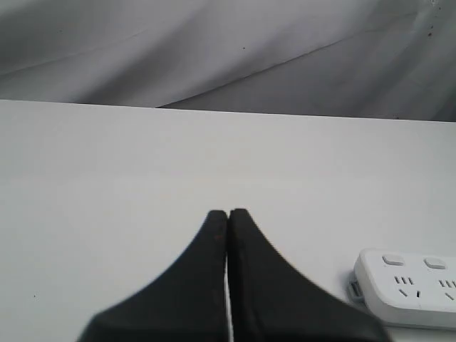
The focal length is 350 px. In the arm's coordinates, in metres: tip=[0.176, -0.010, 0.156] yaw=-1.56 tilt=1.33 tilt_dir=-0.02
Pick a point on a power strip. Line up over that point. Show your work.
Power strip: pixel (406, 286)
Spot straight below the gripper: below the picture
Offset right in the picture ≈ 0.171 m
Offset up in the picture ≈ 0.107 m
Picture right, in the arm's axes = (cos(yaw), sin(yaw)) = (cos(-1.56), sin(-1.56)) = (0.011, -1.000)
Picture up, in the arm's axes = (-sin(yaw), cos(yaw)) = (1.000, 0.011)
Move = offset right · picture right + offset up · picture up = 0.171 · (0.011, -1.000) + 0.107 · (1.000, 0.011) = (0.109, -0.170) m
Goal = tip + move = (0.176, -0.010) + (0.109, -0.170) = (0.285, -0.180) m
Distance to move = √(0.109² + (-0.170)²) = 0.202 m
Lined up already (within 0.02 m)? 0.202 ≥ 0.02, so no
